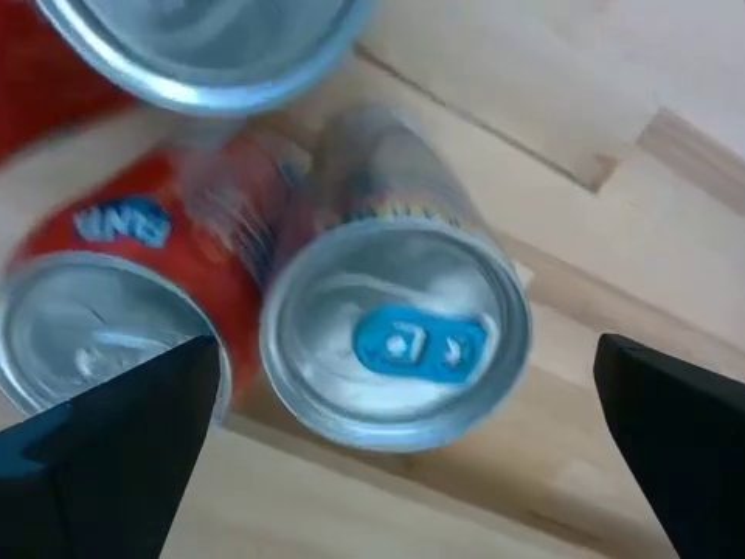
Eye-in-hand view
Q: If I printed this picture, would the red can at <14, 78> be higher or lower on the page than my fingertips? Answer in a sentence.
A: The red can at <14, 78> is higher in the picture.
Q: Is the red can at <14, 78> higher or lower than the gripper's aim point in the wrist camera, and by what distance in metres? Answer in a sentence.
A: Measured in the wrist cam image, the red can at <14, 78>'s vertical distance from the end effector's aim line is 0.058 m up.
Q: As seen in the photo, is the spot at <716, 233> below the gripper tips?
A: No.
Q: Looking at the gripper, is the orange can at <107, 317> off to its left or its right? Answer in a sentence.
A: In this image, the orange can at <107, 317> sits on the gripper's left.
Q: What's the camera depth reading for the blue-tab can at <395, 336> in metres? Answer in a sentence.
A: The blue-tab can at <395, 336> appears at a camera distance of 0.097 m.
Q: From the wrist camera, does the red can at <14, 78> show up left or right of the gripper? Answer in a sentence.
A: In the photo, the red can at <14, 78> is found to the left of the gripper.
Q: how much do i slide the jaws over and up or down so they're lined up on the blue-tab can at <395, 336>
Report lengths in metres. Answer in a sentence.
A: The planar move that aligns the end effector with the blue-tab can at <395, 336> is 0.005 m to the left and 0.012 m up.
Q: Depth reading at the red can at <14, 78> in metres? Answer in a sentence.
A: The distance between the camera and the red can at <14, 78> comes out to 0.101 m.
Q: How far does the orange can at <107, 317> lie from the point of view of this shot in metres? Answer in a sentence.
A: From where the picture was taken, the orange can at <107, 317> is about 0.105 m away.
